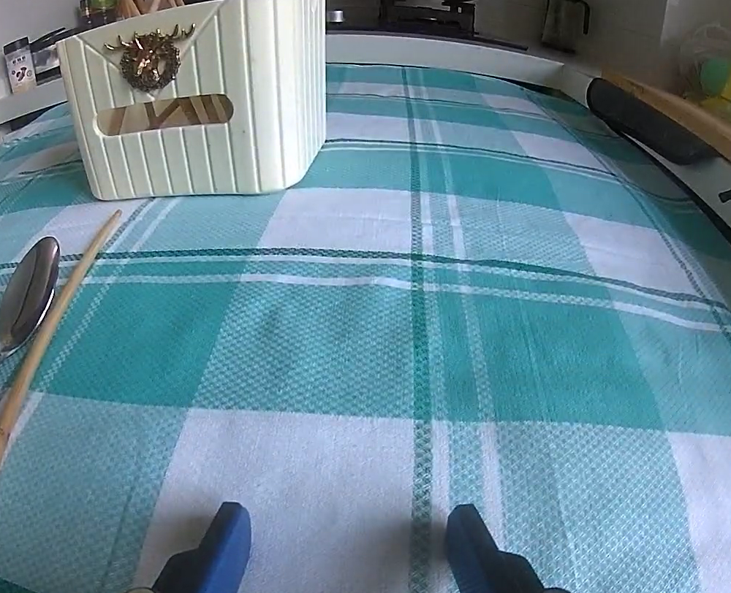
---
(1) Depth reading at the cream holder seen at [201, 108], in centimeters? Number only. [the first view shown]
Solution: 23.7
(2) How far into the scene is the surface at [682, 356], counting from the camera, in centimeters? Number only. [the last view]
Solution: 17.8
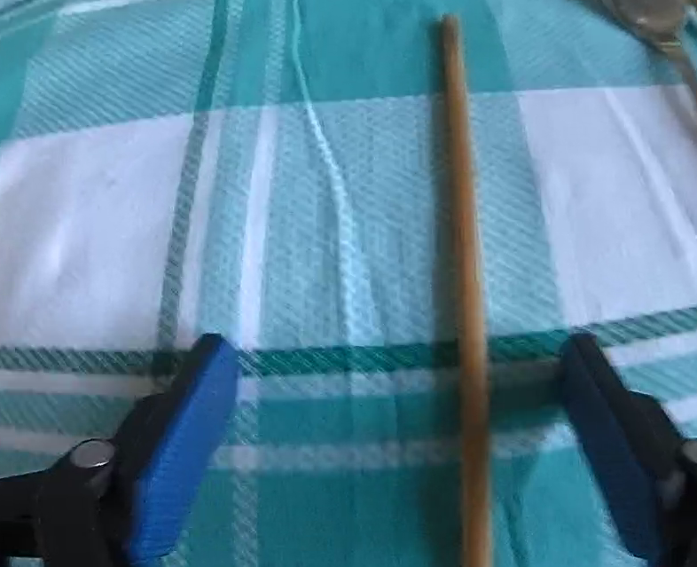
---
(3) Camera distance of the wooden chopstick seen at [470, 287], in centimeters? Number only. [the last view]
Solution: 12.9
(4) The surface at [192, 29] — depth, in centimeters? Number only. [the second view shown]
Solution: 18.0
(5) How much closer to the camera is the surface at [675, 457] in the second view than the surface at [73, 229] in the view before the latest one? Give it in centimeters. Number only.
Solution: 17.9
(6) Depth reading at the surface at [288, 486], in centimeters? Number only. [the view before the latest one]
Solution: 12.3
